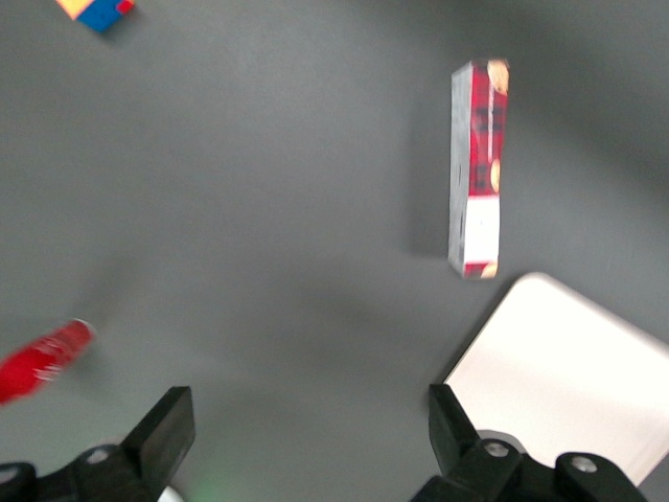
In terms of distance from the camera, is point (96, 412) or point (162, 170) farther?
point (96, 412)

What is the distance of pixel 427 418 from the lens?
55.9 cm

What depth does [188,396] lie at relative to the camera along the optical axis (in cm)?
14.7

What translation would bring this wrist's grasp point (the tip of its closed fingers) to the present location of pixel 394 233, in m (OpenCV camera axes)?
(0.081, -0.080, 0.325)

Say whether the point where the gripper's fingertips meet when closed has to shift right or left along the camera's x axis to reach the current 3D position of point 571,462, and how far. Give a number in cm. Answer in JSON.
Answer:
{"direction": "right", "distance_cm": 6.7}

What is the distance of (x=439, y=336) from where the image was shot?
1.734ft

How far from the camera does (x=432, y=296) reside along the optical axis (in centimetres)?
51.3

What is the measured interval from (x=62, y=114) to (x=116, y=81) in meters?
0.075

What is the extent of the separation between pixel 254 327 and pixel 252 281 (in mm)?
62

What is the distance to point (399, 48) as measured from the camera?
17.12 inches

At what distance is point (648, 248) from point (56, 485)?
609 millimetres

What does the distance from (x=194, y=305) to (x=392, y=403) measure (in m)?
0.293

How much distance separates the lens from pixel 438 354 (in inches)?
21.09

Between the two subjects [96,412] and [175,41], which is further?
[96,412]

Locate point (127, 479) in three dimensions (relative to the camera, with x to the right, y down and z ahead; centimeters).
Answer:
(-4.7, 5.0, 9.0)

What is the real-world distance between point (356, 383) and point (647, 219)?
0.415 metres

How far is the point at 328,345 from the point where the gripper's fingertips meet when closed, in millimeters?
370

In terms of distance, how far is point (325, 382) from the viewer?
543 millimetres

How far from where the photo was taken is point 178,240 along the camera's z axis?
489mm

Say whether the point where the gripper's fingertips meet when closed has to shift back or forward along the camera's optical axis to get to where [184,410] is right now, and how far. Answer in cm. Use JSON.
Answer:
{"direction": "back", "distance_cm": 2.2}

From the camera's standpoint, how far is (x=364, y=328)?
522 millimetres

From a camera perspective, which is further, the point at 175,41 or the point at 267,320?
the point at 267,320

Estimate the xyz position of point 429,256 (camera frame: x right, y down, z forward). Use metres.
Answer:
(0.112, 0.000, 0.497)

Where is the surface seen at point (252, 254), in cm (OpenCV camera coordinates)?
(-10.3, -0.2, 49.3)
